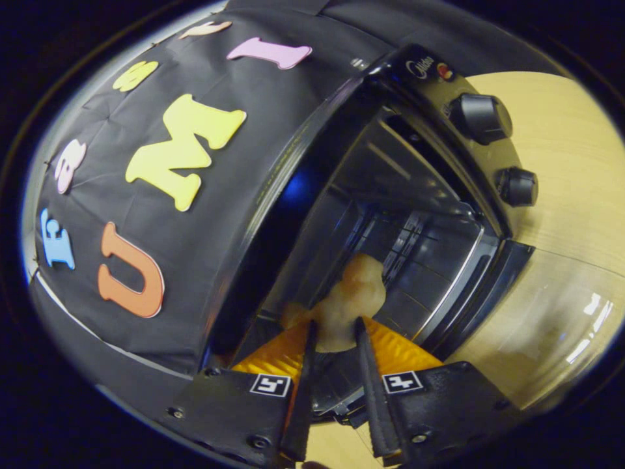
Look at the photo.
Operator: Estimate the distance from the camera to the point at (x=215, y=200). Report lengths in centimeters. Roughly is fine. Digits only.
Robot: 54
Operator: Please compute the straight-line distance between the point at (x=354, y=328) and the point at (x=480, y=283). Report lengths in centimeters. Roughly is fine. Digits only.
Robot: 12
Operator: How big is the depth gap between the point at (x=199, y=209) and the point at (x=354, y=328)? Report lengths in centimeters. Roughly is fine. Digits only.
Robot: 42
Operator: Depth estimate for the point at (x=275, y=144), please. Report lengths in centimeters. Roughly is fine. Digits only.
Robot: 53
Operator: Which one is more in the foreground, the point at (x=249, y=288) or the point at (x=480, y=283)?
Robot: point at (x=249, y=288)
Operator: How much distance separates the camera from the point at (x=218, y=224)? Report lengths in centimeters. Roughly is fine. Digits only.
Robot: 55
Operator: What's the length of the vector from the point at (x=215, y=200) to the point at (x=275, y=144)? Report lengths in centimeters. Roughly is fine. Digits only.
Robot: 25
